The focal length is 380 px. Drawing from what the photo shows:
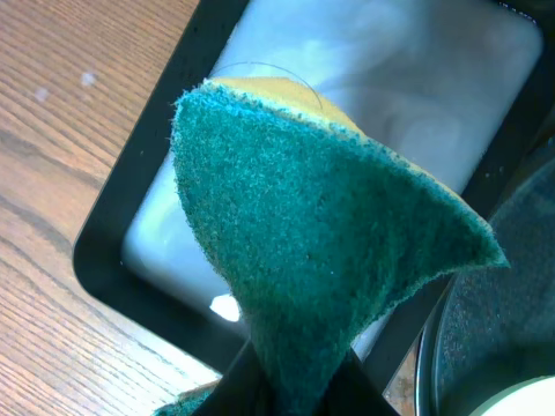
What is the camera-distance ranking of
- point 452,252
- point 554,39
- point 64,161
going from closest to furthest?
point 452,252
point 554,39
point 64,161

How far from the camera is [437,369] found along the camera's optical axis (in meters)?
0.223

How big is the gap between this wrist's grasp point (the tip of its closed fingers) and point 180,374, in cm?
18.8

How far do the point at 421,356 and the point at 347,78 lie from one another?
0.577 feet

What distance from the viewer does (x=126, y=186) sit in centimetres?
22.5

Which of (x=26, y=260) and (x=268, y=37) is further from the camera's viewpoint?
(x=26, y=260)

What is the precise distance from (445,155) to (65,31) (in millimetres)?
260

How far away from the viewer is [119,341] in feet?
0.844

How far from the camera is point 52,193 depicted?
26.0 cm

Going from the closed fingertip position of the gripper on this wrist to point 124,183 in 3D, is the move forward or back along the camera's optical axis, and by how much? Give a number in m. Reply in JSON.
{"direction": "forward", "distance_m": 0.126}

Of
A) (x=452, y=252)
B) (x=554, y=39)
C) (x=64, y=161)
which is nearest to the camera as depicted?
(x=452, y=252)

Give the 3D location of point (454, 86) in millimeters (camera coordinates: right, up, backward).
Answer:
(106, 73, -219)

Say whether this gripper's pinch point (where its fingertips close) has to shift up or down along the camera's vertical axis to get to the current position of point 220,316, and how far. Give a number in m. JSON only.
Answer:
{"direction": "down", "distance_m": 0.036}

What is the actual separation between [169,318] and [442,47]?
0.234 m

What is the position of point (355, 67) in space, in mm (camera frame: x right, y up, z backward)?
(48, 86, -227)

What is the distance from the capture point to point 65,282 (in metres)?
0.261

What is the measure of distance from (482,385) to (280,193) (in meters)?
0.229

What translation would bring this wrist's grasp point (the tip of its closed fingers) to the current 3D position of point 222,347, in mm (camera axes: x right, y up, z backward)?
(-38, -53, -141)

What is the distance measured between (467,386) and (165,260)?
0.205 metres

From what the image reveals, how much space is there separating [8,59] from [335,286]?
0.977ft

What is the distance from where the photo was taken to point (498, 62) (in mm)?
215

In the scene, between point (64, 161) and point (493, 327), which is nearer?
point (493, 327)

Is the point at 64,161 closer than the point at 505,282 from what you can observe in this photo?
No

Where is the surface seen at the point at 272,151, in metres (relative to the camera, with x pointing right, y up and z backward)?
(-0.001, 0.010, -0.064)

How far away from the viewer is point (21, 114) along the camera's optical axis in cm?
26.2

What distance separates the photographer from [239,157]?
66mm

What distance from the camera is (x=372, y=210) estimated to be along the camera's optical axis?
6.3 centimetres
